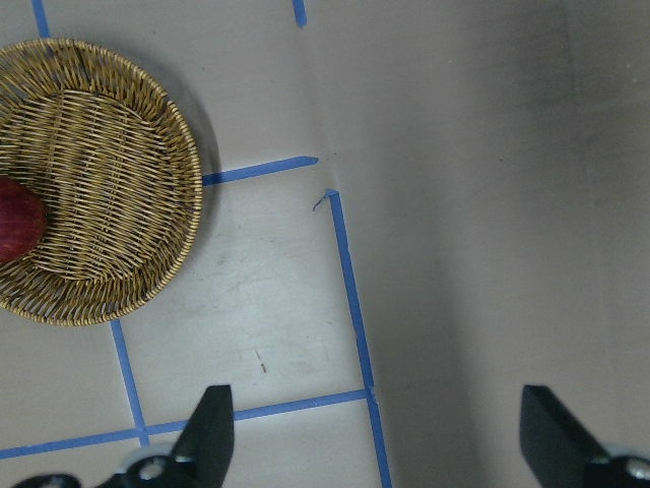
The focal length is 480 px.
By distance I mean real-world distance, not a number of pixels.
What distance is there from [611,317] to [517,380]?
0.363ft

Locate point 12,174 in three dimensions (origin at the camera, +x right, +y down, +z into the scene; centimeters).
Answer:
(-30.5, -6.6, 44.8)

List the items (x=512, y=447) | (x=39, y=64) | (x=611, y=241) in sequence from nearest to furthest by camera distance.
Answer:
(x=39, y=64)
(x=611, y=241)
(x=512, y=447)

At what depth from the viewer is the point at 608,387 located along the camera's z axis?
47.6 centimetres

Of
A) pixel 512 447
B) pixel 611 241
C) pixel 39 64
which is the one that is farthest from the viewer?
pixel 512 447

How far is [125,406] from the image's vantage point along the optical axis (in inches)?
19.16

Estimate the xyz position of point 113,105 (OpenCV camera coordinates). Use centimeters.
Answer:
(-20.4, -12.9, 43.8)

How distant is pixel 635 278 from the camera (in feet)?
1.504

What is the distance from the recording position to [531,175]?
44.5 cm

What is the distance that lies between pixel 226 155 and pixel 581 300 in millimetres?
370

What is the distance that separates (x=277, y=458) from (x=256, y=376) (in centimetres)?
9.1

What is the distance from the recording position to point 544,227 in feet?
1.483

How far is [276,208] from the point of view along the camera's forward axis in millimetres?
454

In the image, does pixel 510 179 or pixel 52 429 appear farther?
pixel 52 429

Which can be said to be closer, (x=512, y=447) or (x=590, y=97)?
(x=590, y=97)

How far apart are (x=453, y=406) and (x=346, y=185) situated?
0.811ft

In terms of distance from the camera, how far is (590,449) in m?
0.104

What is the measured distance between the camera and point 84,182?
44.7cm

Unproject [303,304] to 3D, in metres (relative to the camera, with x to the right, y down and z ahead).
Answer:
(-0.030, 0.059, 0.468)

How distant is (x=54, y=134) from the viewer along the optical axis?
0.442 meters

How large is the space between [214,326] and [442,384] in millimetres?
235

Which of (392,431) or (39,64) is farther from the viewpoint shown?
(392,431)

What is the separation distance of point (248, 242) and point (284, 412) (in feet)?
0.585
